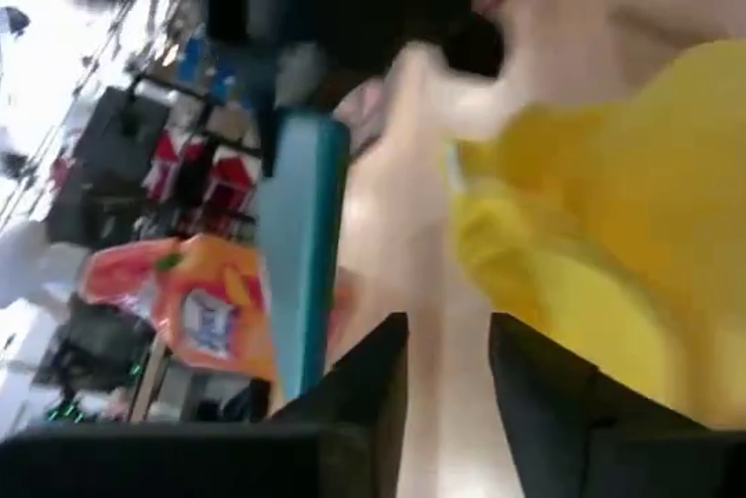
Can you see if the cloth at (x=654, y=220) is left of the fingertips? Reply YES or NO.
NO.

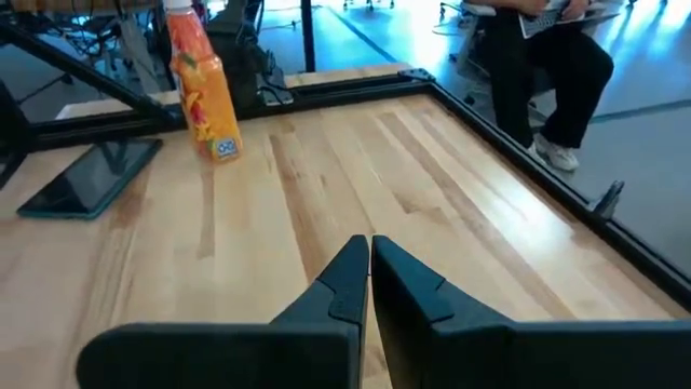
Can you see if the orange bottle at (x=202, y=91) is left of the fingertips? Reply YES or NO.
YES.

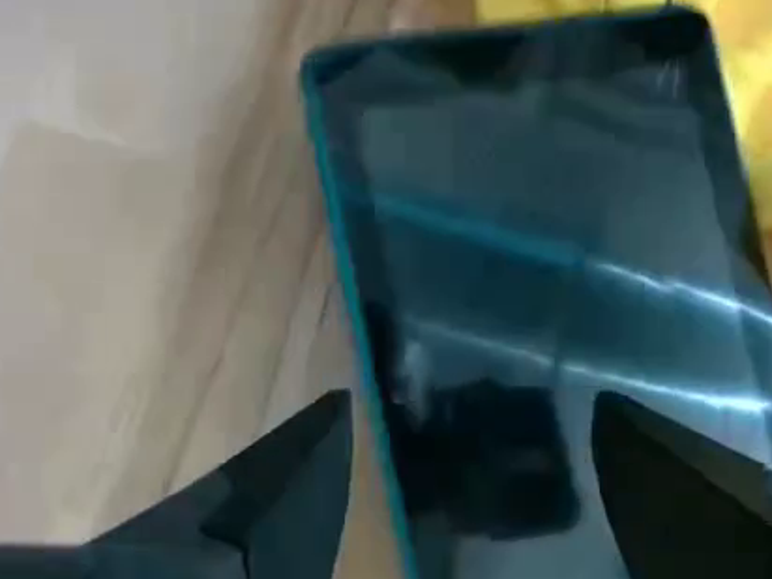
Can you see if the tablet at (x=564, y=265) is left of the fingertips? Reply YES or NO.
NO.

